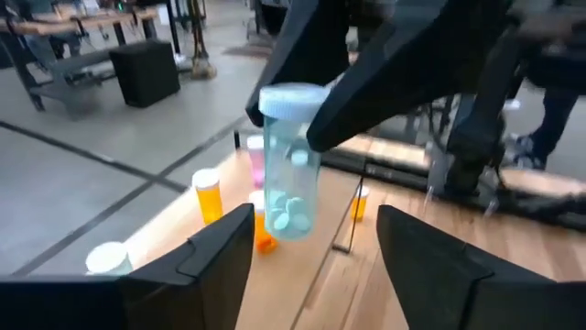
Query: In this picture, how far from the camera is the pale green bottle at (291, 175)? Tell me briefly.
Result: The range from the camera to the pale green bottle at (291, 175) is 0.115 m.
Query: distance from camera to the point at (370, 226)? Tell me briefly.
Result: Seen from the camera, the point at (370, 226) lies at a depth of 0.532 m.
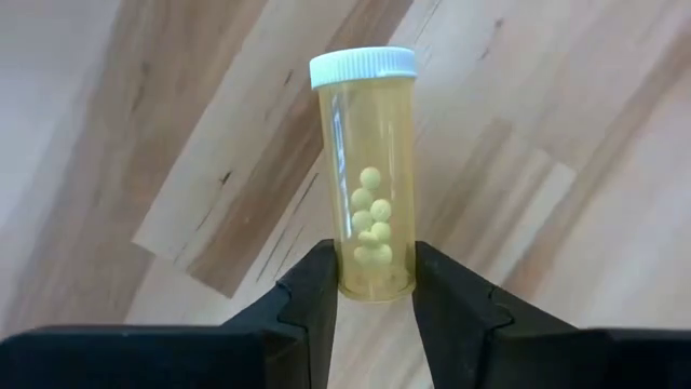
Query: In this picture, how far from the camera is the yellow medicine bottle at (368, 184)? Tell me briefly.
Result: The range from the camera to the yellow medicine bottle at (368, 184) is 0.091 m.
Query: distance from camera to the point at (656, 271)? Tell me briefly.
Result: Seen from the camera, the point at (656, 271) lies at a depth of 0.139 m.
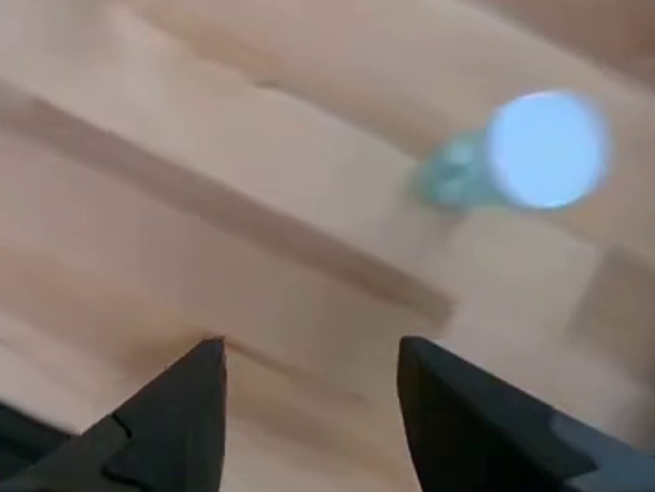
Query: In this picture, how far from the camera is the green bottle at (525, 157)? Tell me briefly.
Result: The range from the camera to the green bottle at (525, 157) is 0.136 m.
Query: distance from camera to the point at (363, 8)? Tell me briefly.
Result: Seen from the camera, the point at (363, 8) lies at a depth of 0.193 m.
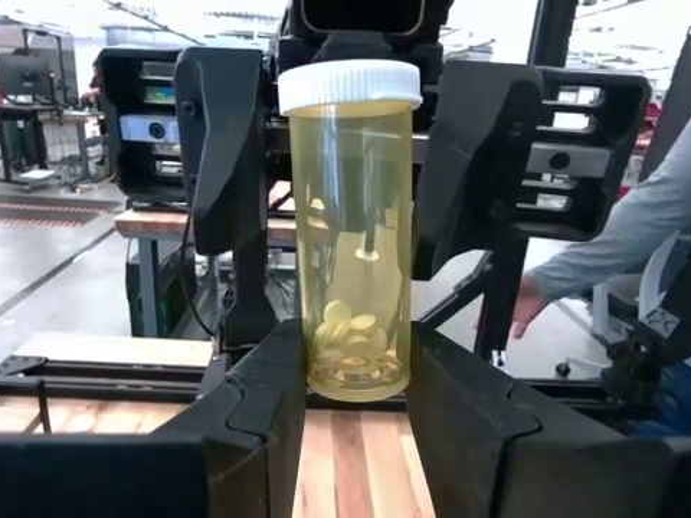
Query: In this picture, how far from the camera is the yellow bottle at (353, 238)? Tell me briefly.
Result: The range from the camera to the yellow bottle at (353, 238) is 0.097 m.
Query: distance from camera to the point at (53, 219)? Tell me briefly.
Result: Seen from the camera, the point at (53, 219) lies at a depth of 4.131 m.
